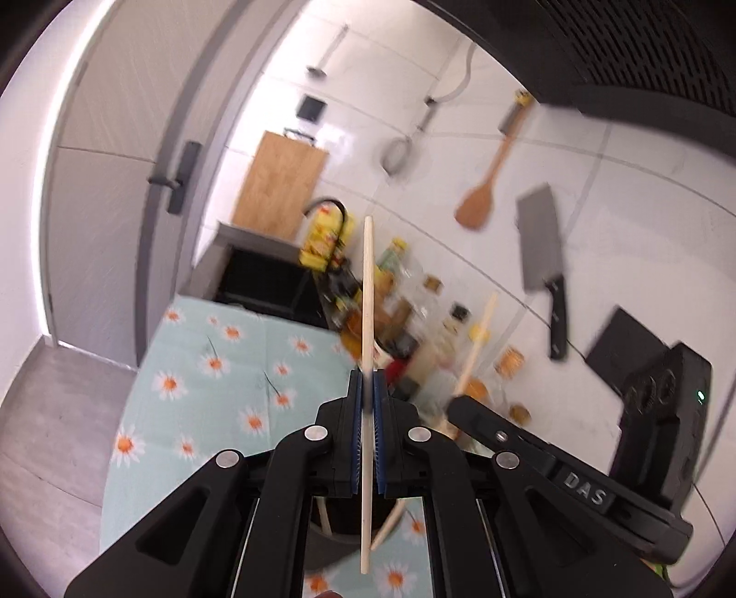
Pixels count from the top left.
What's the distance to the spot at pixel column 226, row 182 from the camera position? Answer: 86.2 cm
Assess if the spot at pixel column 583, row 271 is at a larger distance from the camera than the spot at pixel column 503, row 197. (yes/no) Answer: no
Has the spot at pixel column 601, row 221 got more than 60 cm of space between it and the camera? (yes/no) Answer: no
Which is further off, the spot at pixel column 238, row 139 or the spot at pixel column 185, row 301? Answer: the spot at pixel column 238, row 139
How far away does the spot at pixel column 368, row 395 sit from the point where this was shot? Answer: 12.3 cm
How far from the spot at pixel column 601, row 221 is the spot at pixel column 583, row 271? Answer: 8.5 cm
